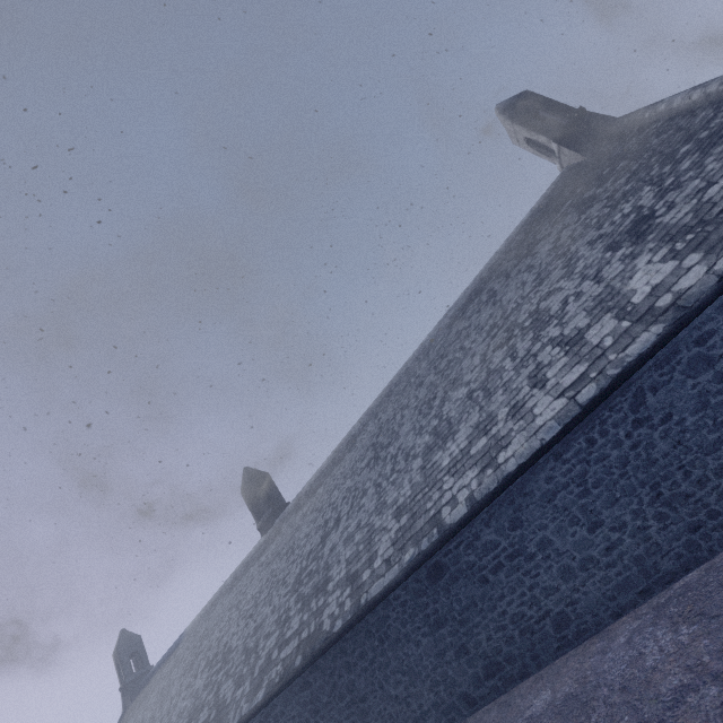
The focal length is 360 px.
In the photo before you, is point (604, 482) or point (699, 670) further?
point (604, 482)

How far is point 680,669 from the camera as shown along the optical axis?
14.6 ft

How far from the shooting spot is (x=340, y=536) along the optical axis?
1236 centimetres

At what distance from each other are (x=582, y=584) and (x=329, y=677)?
723 centimetres

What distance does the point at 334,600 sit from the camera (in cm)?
1042

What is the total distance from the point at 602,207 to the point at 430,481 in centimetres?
882

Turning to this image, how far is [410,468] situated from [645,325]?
6.86 meters

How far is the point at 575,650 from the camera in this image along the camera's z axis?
668 cm

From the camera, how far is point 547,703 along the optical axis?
5.96 m

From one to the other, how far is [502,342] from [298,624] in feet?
35.3

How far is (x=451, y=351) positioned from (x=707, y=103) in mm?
8821

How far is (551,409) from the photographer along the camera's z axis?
7457 millimetres

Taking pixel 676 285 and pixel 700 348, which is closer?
pixel 700 348

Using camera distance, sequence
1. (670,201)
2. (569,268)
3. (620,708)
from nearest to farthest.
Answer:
1. (620,708)
2. (670,201)
3. (569,268)

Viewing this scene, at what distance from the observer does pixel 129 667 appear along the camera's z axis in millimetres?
26484

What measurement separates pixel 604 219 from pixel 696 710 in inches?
384

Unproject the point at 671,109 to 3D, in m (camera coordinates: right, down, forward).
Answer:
(8.17, -6.65, 9.52)

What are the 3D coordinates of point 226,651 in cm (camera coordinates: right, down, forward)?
(-583, 1252, 1562)

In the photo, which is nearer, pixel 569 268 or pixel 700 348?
pixel 700 348

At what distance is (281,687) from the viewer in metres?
10.4

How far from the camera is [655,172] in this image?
8.80m

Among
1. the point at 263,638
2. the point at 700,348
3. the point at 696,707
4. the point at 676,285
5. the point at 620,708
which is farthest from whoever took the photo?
the point at 263,638

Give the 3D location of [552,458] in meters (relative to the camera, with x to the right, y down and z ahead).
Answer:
(3.82, 1.93, 7.21)
